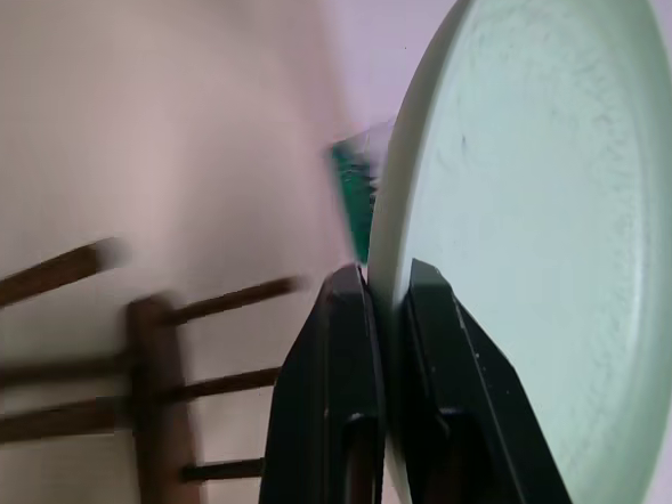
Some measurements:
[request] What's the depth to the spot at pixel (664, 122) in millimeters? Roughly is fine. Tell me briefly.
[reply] It's 187 mm away.
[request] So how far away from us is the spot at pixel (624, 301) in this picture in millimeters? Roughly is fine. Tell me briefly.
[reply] It's roughly 195 mm from the lens.
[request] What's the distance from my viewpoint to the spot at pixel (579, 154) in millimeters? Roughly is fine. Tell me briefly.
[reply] The depth is 165 mm.
